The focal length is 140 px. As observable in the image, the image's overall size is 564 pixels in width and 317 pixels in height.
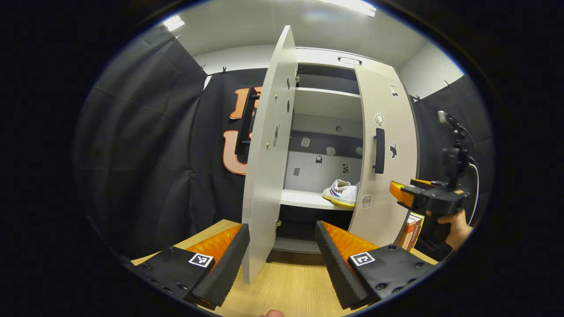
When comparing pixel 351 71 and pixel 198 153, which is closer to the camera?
pixel 351 71

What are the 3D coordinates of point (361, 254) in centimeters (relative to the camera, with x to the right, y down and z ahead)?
(5.6, 7.5, 6.5)

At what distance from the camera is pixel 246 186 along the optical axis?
0.597 feet

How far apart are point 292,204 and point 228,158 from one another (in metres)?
0.644

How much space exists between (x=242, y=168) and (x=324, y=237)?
862mm

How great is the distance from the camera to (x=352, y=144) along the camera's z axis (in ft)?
2.218

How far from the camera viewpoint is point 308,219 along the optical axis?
689 millimetres

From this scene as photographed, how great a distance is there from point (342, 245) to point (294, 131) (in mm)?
683

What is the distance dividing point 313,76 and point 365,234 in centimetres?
80.9

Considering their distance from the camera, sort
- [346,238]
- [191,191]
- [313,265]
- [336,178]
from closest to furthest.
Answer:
1. [346,238]
2. [313,265]
3. [336,178]
4. [191,191]

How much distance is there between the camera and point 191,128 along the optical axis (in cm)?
82.1

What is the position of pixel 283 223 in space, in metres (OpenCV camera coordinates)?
(0.010, 0.375, 0.678)

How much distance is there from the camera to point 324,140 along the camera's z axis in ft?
2.297

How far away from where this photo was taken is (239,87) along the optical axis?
0.963 m

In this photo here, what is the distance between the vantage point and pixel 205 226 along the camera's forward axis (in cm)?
87.9

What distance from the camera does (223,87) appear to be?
98.1 centimetres

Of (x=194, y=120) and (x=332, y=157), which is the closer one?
(x=332, y=157)

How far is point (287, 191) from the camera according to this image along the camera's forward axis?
0.633 m

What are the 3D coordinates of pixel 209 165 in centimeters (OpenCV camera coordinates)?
(-52.9, 3.7, 94.6)

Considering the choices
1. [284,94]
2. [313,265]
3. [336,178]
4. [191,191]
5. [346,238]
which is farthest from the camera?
[191,191]

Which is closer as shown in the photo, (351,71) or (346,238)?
(346,238)

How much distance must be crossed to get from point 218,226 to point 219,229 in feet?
0.167

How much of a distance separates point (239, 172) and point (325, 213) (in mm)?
616
